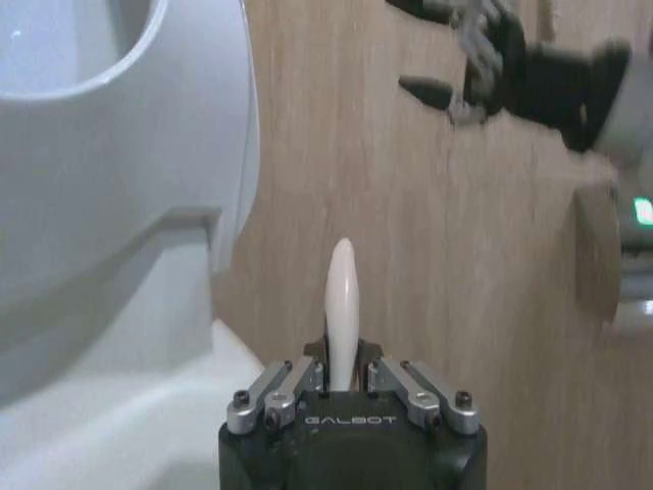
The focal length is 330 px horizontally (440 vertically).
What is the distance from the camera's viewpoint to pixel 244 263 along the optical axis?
61.5 cm

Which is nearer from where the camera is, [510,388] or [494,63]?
[494,63]

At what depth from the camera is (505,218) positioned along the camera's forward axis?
488mm

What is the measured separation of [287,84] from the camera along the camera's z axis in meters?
0.575

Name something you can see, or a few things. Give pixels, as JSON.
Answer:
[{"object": "toilet brush", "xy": [340, 307]}]

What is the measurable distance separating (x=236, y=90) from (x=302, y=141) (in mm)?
330

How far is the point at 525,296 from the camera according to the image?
485 millimetres

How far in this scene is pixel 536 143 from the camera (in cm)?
47.4

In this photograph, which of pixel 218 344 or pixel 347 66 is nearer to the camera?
pixel 218 344

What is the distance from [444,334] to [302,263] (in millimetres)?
251

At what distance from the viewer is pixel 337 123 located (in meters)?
0.554

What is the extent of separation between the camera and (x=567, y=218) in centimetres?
46.5

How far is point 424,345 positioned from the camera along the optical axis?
1.739ft

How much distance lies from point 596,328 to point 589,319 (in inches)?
0.51

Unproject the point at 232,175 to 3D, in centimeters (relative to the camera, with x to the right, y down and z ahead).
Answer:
(-7.6, -4.3, 25.0)

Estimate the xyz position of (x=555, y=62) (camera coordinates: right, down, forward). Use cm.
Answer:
(18.3, -11.5, 26.5)

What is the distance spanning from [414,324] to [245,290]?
30.9 cm
